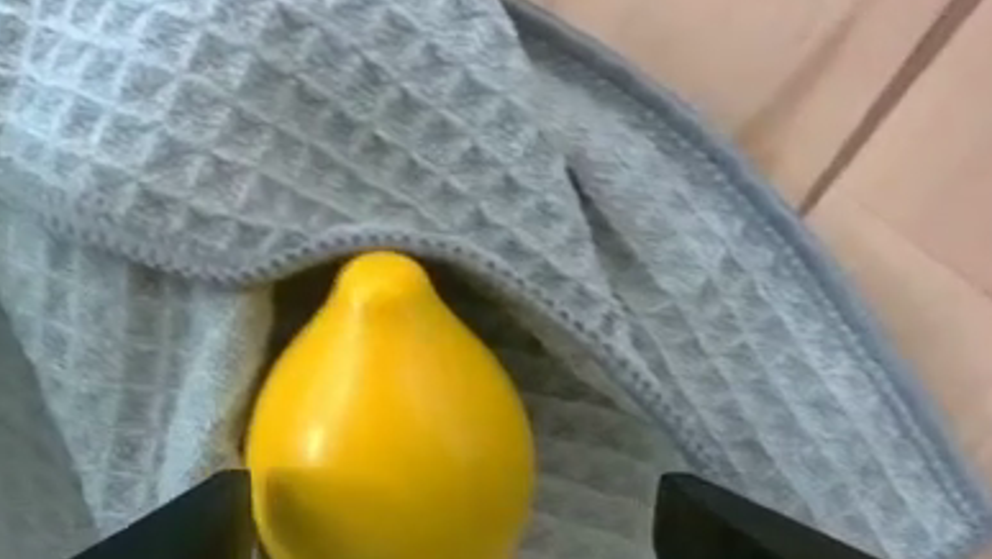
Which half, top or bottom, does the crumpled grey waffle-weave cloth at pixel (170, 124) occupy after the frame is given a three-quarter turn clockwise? bottom
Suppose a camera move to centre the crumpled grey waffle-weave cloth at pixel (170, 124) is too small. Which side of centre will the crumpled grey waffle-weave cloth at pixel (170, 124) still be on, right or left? left
